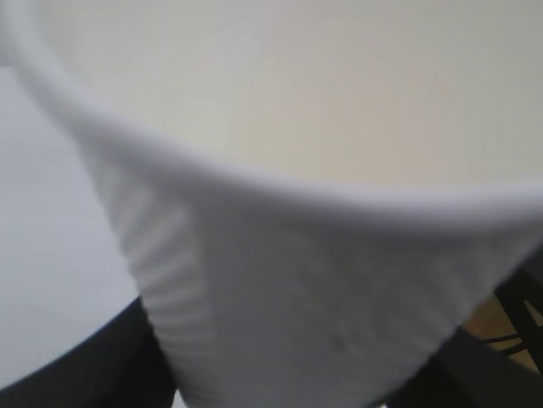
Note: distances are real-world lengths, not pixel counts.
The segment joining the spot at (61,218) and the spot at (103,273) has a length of 7.6cm.
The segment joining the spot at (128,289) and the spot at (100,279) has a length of 2.4cm.
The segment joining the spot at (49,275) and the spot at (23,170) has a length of 14.3cm.
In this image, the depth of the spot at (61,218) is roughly 35.6cm.
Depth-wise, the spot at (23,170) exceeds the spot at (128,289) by 9.4cm.
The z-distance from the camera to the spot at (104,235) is 34.8cm.
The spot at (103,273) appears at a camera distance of 31.6cm.
